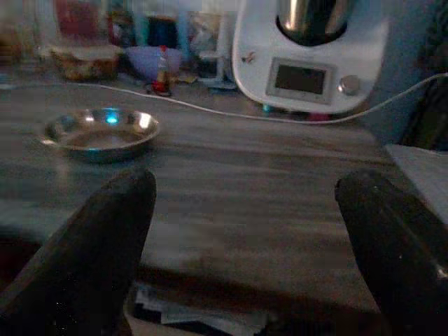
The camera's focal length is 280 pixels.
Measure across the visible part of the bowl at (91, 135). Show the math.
Actual span ≈ 13.2 cm
Edge pixels: (39, 135), (156, 135)
Span in pixels = 156 − 39 = 117 px
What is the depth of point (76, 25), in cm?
62.7
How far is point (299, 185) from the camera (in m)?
0.304
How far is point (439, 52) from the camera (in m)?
0.600
